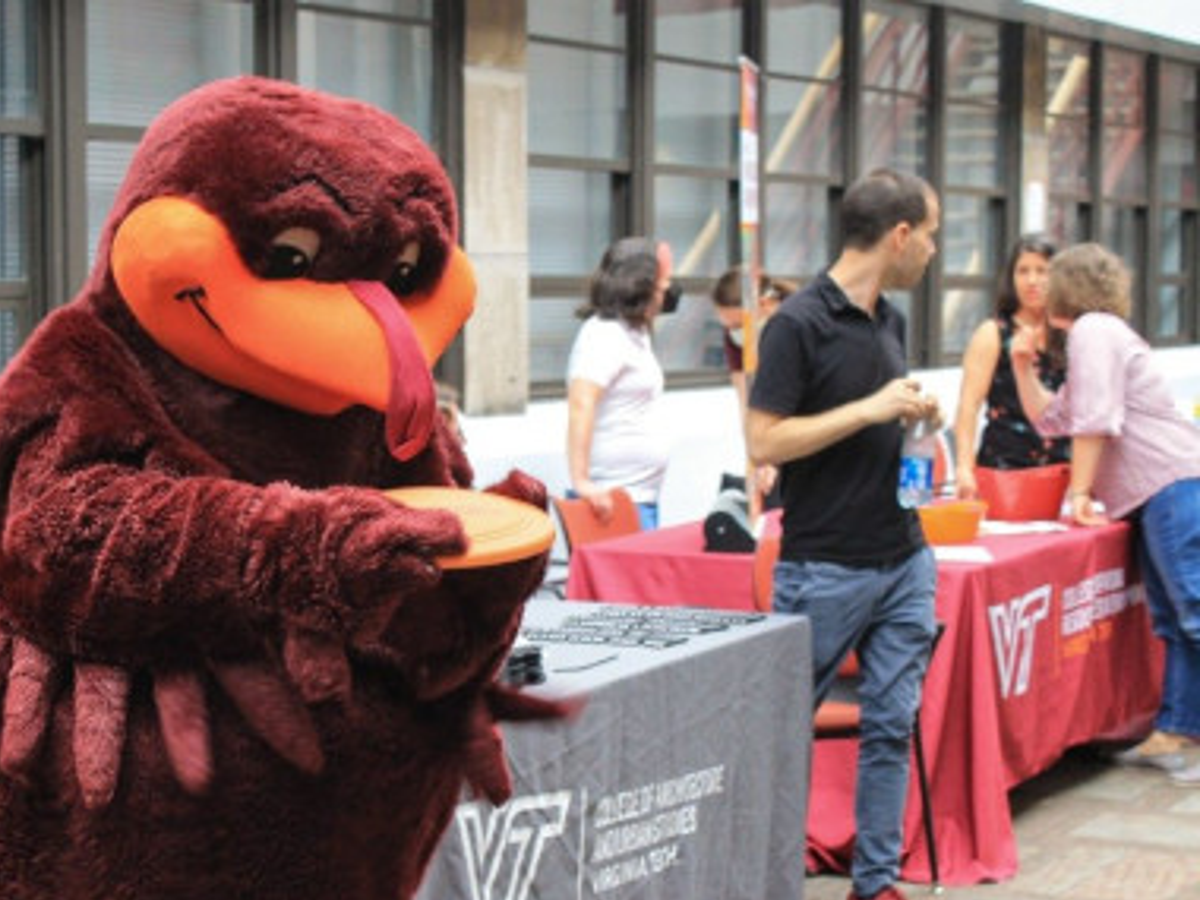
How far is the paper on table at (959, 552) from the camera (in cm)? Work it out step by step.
Endpoints: (934, 554), (993, 555)
Real span ≈ 15.9 cm
Span in the image = sqrt((993 - 934)^2 + (555 - 554)^2) = 59 px
Focal length ≈ 2400 px
Distance from the camera = focal length * real span / span in the image = 2400 * 15.9 / 59 = 646.8 cm
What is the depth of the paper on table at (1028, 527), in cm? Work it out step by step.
Endpoints: (978, 530), (1066, 525)
Real span ≈ 27.7 cm
Span in the image = sqrt((1066 - 978)^2 + (530 - 525)^2) = 88 px
Distance from the camera = focal length * real span / span in the image = 2400 * 27.7 / 88 = 755.5 cm
